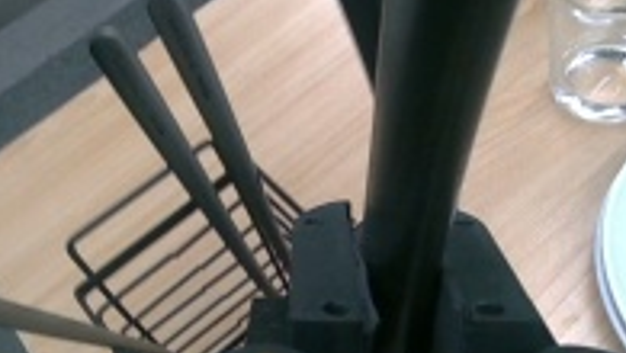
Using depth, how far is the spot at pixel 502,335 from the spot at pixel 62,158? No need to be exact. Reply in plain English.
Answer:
The distance separating the spot at pixel 502,335 and the spot at pixel 62,158 is roughly 0.45 m.
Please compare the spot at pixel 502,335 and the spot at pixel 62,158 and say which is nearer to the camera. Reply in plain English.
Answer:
Comparing how far the spot at pixel 502,335 and the spot at pixel 62,158 are from the camera, the nearer is the spot at pixel 502,335.
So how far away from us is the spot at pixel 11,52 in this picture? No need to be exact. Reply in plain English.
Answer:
The picture puts the spot at pixel 11,52 at a depth of 1.59 m.
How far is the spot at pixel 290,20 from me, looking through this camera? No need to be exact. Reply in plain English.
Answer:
In camera coordinates, the spot at pixel 290,20 has a depth of 0.51 m.
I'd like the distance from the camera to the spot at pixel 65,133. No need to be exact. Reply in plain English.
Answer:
In this image, the depth of the spot at pixel 65,133 is roughly 0.49 m.
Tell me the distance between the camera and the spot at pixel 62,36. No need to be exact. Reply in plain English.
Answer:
Seen from the camera, the spot at pixel 62,36 lies at a depth of 1.58 m.
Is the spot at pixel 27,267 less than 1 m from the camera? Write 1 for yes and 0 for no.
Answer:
1
